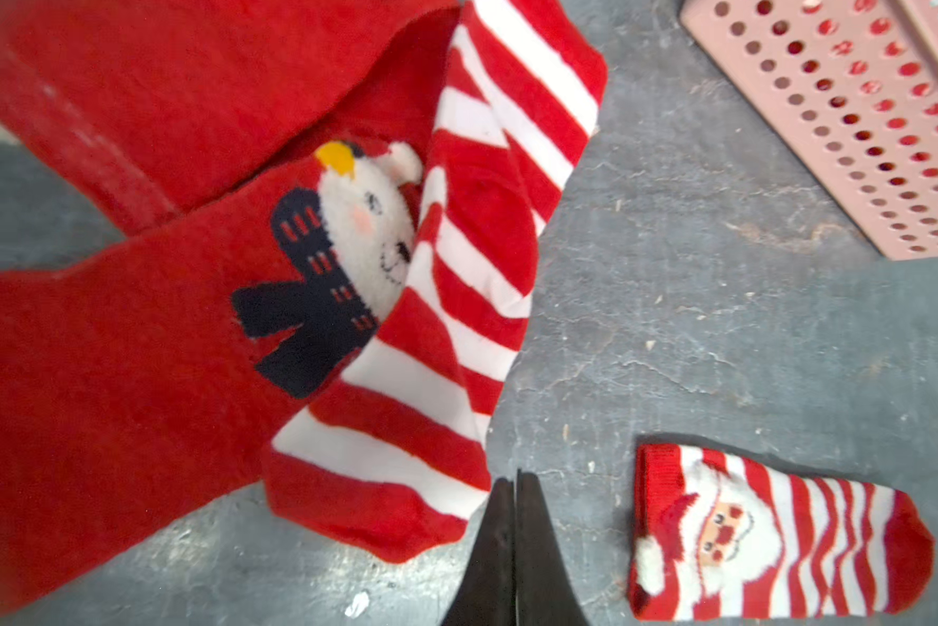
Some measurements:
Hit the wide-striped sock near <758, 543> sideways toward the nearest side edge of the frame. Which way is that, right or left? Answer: right
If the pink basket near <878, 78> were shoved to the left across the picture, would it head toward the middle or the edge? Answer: the middle
